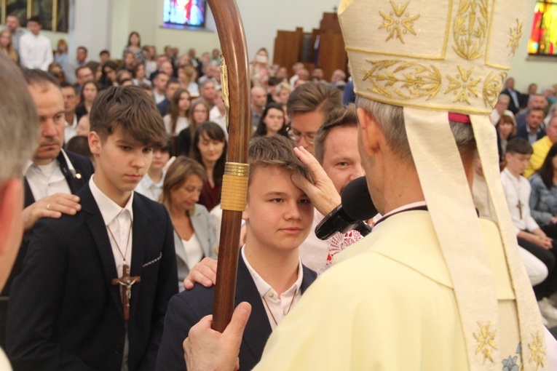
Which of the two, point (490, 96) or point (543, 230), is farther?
point (543, 230)

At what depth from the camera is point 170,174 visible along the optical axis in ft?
14.8

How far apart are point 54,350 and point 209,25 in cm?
1789

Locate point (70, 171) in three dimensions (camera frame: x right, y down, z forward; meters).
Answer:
(-0.98, -0.07, 3.19)

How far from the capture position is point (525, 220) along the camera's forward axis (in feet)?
23.6

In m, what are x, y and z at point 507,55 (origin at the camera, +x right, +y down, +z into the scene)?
(0.53, -0.30, 1.56)

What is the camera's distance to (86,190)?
258cm

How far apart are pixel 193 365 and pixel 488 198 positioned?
80cm

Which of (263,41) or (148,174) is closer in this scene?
(148,174)

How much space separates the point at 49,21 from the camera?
1636 centimetres

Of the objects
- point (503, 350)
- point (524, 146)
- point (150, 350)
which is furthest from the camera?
point (524, 146)

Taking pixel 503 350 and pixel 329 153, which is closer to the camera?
pixel 503 350

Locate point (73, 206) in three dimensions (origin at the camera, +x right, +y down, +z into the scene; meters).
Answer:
(-0.75, 0.08, 2.47)

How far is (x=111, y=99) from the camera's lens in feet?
8.95

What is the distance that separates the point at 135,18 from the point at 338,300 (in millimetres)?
16894

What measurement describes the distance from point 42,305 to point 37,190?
89 cm

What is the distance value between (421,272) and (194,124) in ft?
20.8

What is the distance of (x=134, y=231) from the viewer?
8.56 ft

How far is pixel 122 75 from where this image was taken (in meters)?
10.2

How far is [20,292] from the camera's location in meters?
2.34

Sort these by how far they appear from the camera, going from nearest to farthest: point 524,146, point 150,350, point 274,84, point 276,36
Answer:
1. point 150,350
2. point 524,146
3. point 274,84
4. point 276,36

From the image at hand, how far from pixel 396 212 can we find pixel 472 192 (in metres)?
0.22

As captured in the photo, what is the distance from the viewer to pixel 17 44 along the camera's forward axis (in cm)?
1373
